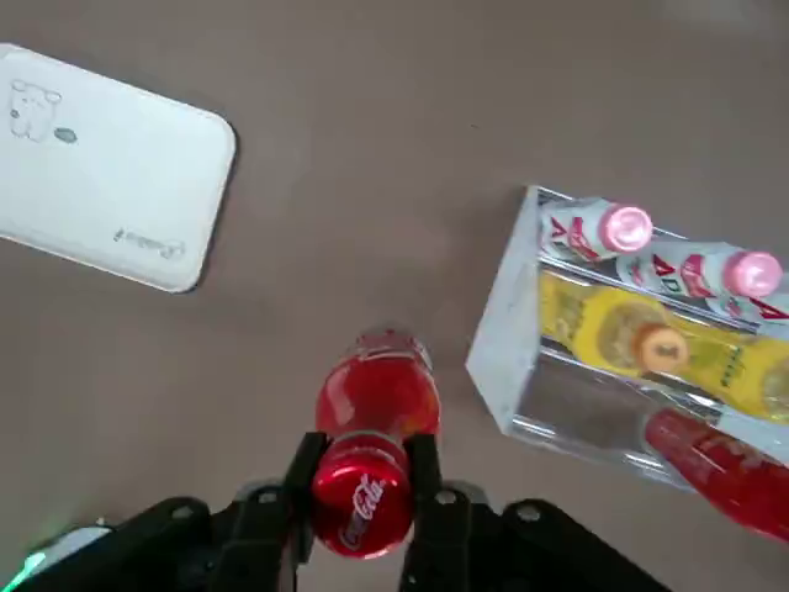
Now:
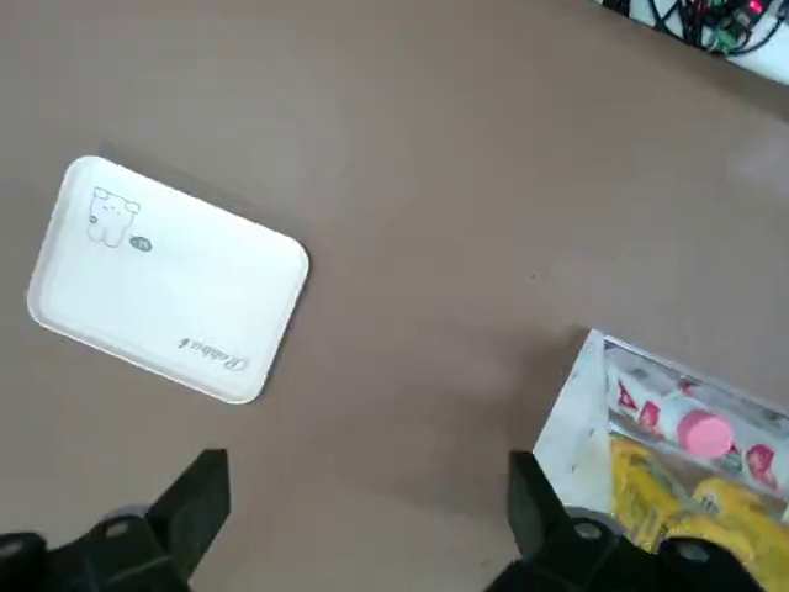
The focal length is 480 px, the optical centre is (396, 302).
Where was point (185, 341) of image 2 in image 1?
[119, 233]
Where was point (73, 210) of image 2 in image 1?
out of view
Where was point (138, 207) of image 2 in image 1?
[59, 97]
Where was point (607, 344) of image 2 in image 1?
[541, 194]
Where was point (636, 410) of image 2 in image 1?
[565, 233]
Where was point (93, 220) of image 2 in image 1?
[14, 114]
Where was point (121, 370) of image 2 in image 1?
[58, 269]
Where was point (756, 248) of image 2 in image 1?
[690, 89]
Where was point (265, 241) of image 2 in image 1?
[190, 121]
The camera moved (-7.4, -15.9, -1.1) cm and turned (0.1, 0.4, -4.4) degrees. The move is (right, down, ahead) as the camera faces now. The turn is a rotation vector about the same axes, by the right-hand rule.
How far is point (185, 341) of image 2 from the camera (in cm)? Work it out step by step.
Match in image 1: (119, 233)
Lens distortion: small
Corrected for the turn = (119, 233) rotated by (-0.1, -0.4, 4.4) degrees = (121, 212)
Disparity in y = 212 − 341 = -129 px
Pixels from centre = 212 − 302 = -90 px
Depth = (focal length × move down − pixels from centre × move ahead) ÷ disparity = (480 × (-15.9) − (-90) × (-1.1)) ÷ (-129) = (-7632 − 99) ÷ (-129) = -7731 ÷ (-129) = 59.9 cm
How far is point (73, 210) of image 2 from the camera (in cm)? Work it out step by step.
Match in image 1: out of view, so can't triangulate
Depth ≈ 57.4 cm
